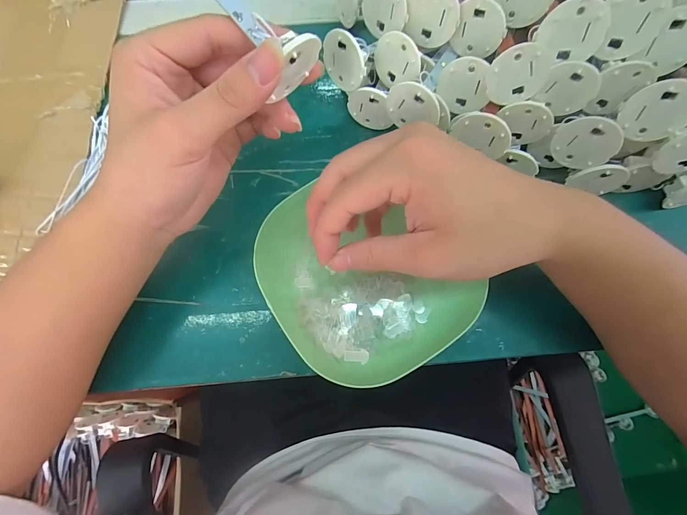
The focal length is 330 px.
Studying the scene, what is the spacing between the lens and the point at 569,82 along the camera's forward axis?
0.218 metres

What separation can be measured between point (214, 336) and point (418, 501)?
0.799ft

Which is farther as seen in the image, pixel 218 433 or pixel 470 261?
pixel 218 433

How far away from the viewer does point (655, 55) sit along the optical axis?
214 mm

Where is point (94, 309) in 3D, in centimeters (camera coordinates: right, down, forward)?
(-13.9, 2.9, 18.7)

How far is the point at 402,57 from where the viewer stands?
0.773 ft

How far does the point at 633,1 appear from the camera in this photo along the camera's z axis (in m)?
0.194

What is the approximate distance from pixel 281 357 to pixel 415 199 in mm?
152

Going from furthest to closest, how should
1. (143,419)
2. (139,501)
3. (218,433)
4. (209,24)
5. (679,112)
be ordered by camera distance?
1. (143,419)
2. (218,433)
3. (139,501)
4. (679,112)
5. (209,24)

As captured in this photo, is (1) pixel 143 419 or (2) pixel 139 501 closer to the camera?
(2) pixel 139 501

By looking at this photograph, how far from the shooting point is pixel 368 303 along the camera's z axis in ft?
0.793

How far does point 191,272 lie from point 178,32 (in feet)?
0.513

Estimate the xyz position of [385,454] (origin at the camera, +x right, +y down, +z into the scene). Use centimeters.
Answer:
(4.1, 19.6, 33.3)

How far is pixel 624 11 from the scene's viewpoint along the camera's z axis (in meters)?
0.197

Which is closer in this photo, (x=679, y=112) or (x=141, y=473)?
(x=679, y=112)

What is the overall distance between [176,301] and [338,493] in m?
0.241

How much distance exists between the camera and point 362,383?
8.49 inches

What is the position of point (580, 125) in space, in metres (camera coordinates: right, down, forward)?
(0.155, -0.086, 0.218)

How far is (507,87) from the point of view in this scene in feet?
0.732

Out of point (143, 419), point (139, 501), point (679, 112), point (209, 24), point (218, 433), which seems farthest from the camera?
point (143, 419)

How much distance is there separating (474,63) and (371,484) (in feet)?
1.192

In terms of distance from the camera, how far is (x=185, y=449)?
0.440m

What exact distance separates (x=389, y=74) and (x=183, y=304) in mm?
231
